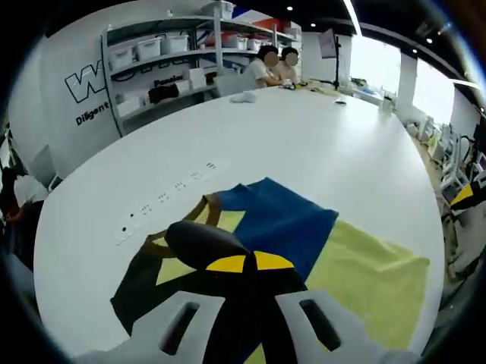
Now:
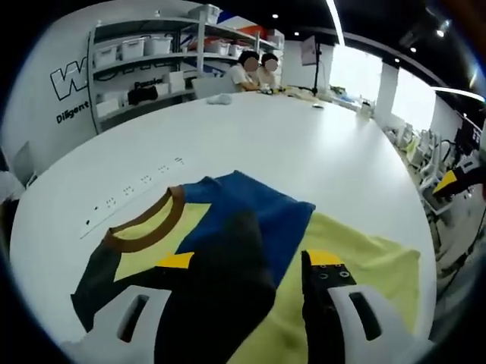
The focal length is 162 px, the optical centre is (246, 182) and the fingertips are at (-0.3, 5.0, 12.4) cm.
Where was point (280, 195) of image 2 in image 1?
[308, 202]
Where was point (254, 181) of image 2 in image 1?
[283, 188]
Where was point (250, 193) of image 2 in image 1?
[281, 201]
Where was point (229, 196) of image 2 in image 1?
[262, 204]
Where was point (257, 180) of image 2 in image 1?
[286, 188]
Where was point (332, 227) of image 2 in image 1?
[353, 233]
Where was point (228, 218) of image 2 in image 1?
[261, 225]
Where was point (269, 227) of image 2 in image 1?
[297, 234]
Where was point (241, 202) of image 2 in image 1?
[272, 209]
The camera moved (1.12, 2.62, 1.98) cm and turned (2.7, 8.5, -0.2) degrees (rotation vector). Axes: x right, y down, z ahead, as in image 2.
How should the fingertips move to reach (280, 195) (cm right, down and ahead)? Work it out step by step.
Same point in image 1: (308, 202)
Lens distortion: too large to triangulate
Estimated depth ≈ 23.8 cm
Right of the camera = (x - centre x) × depth / focal length = (280 - 246) × 23.8 / 162 = 5.0 cm
Down from the camera = (y - centre y) × depth / focal length = (195 - 182) × 23.8 / 162 = 1.9 cm
From the fingertips = (right, down, depth) - fingertips = (5.0, 1.9, 23.8) - (-0.3, 5.0, 12.4) = (5.3, -3.1, 11.4) cm
Between the fingers? no
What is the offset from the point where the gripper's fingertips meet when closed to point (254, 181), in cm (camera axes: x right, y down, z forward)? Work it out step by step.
Same point in image 1: (283, 188)
Lens distortion: small
With the camera's turn undone = (283, 188) rotated by (-2.7, -8.5, 0.2) degrees = (258, 196)
Parallax in y = 196 - 181 = 15 px
Pixels from centre = 196 - 182 = 14 px
Depth = (focal length × move down - pixels from centre × move ahead) / parallax = (162 × 2.62 - 14 × 1.98) / 15 = (424.44 - 27.72) / 15 = 396.72 / 15 = 26.4 cm
Right of the camera = (x - centre x) × depth / focal length = (254 - 246) × 26.4 / 162 = 1.3 cm
Down from the camera = (y - centre y) × depth / focal length = (181 - 182) × 26.4 / 162 = -0.2 cm
From the fingertips = (right, down, depth) - fingertips = (1.3, -0.2, 26.4) - (-0.3, 5.0, 12.4) = (1.6, -5.2, 14.0) cm
Between the fingers? no
